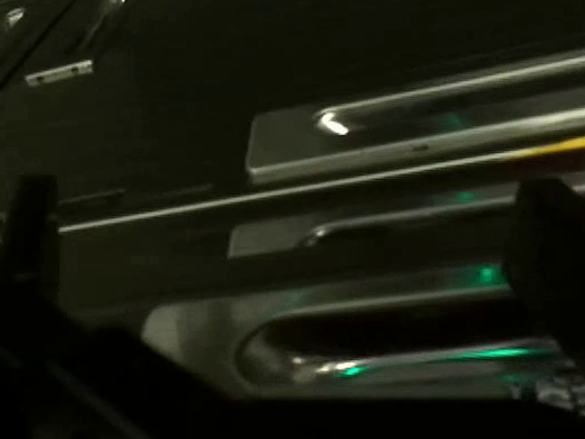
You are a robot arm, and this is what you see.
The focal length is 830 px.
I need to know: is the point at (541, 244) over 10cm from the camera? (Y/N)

Y.

